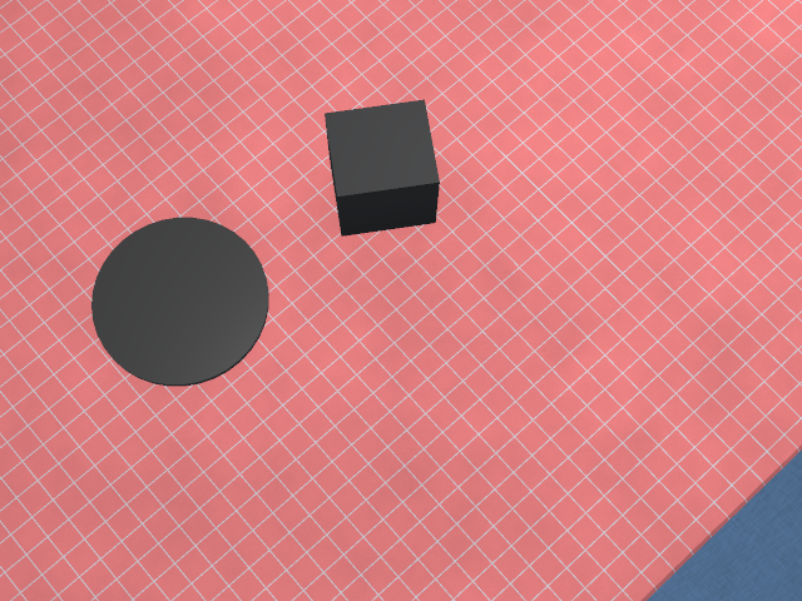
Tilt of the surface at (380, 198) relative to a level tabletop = 90°
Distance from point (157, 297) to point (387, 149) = 144 mm
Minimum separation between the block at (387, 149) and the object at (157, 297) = 45 mm
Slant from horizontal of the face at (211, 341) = 0°
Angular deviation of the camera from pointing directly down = 18°
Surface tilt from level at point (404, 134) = 0°
